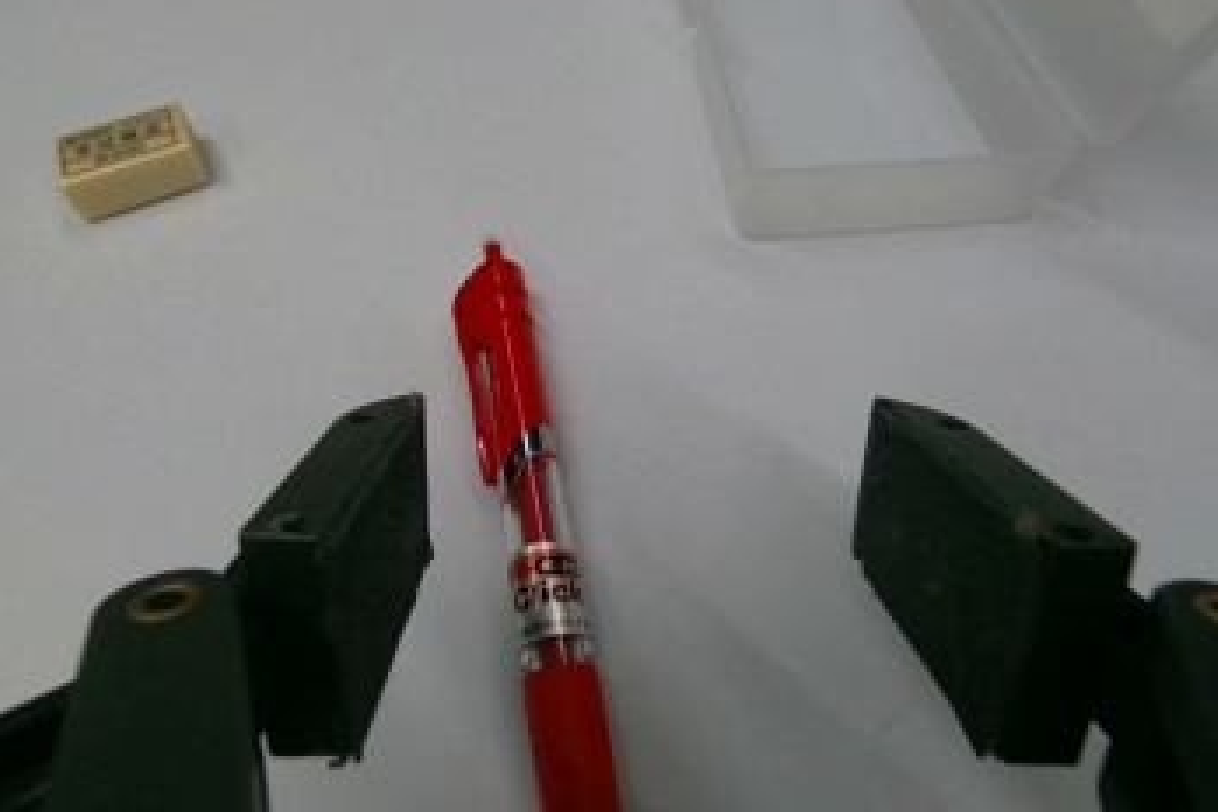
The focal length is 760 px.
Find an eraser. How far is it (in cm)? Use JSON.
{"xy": [131, 162], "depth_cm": 18.7}
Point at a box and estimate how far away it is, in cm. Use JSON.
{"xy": [908, 89], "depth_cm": 20.4}
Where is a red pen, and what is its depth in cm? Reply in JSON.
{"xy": [491, 309], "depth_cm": 15.5}
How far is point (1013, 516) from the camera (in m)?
0.069
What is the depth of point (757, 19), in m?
0.227
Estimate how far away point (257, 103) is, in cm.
21.6
